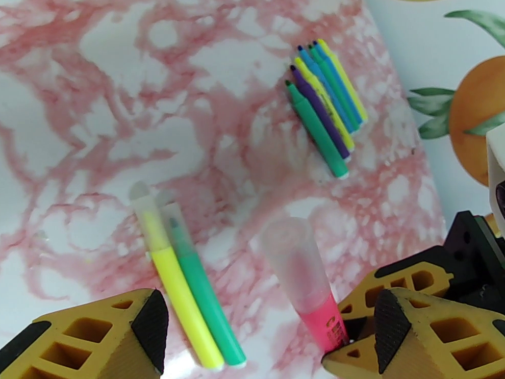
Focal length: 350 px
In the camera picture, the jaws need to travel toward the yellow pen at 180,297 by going down.
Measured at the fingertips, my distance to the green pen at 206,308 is 140 mm.
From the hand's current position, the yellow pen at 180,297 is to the left.
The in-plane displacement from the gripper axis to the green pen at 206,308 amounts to 33 mm left and 114 mm down.
